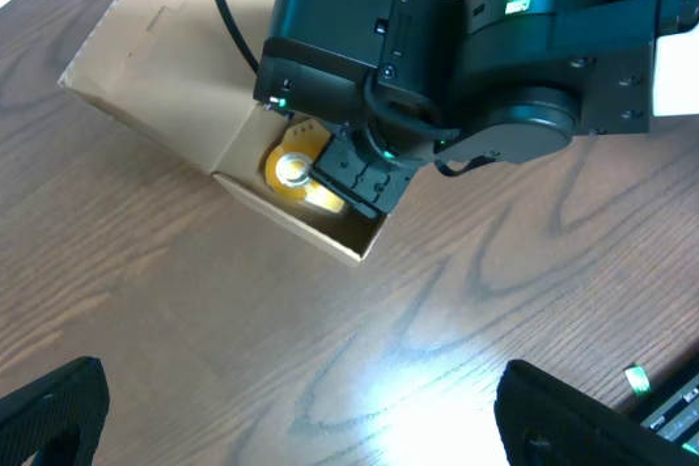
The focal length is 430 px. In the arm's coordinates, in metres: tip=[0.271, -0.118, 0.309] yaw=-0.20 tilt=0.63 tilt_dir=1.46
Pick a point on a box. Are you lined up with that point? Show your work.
Box: pixel (159, 71)
Going straight down, the gripper lands at: (317, 323)
Gap right in the image ≈ -0.134 m
Gap up in the image ≈ 0.213 m
Image right, in the arm's axes = (cos(yaw), sin(yaw)) = (cos(-0.20), sin(-0.20)) = (0.980, -0.199)
Image up, in the arm's axes = (-sin(yaw), cos(yaw)) = (0.199, 0.980)
Move = gap right * image right + gap up * image up = -0.134 * (0.980, -0.199) + 0.213 * (0.199, 0.980) = (-0.089, 0.235) m
Goal = tip + move = (0.271, -0.118) + (-0.089, 0.235) = (0.182, 0.117) m
Distance to move = sqrt((-0.089)^2 + 0.235^2) = 0.251 m
Lined up (within 0.02 m)? 0.251 >= 0.02, so no
